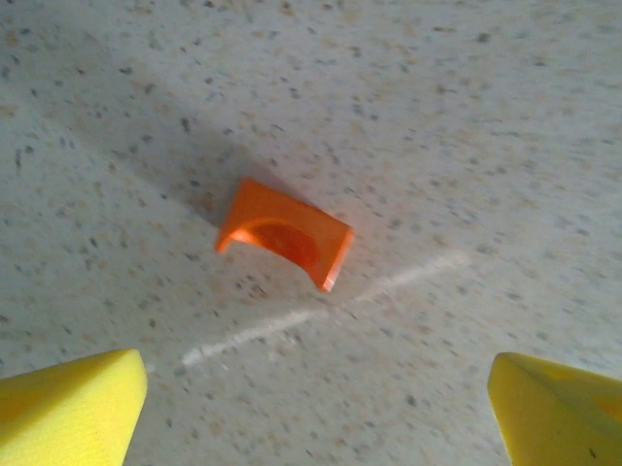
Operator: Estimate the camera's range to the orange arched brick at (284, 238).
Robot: 12.3 centimeters
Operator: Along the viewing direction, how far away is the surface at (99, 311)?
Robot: 12.0 centimeters
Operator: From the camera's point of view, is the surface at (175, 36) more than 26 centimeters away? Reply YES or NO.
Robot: NO
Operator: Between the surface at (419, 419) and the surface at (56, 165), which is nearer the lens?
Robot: the surface at (56, 165)
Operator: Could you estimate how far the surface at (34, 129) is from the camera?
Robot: 10.8 centimeters
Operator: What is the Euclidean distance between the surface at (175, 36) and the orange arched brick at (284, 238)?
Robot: 6.9 centimeters
